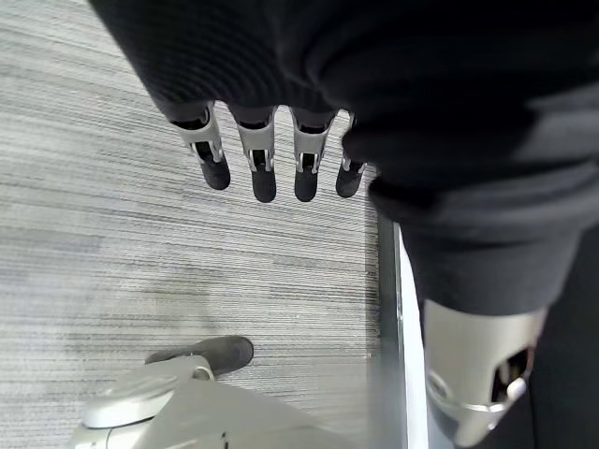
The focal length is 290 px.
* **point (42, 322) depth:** 17.3 in.
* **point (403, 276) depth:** 22.1 in.
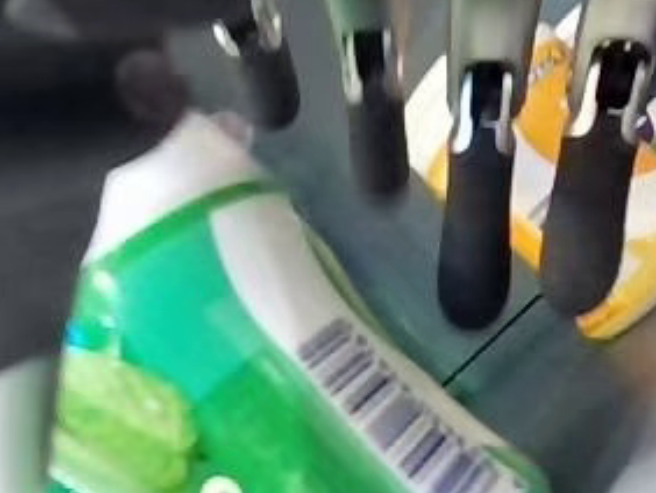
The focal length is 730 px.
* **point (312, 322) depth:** 4.5 in.
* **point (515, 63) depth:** 5.3 in.
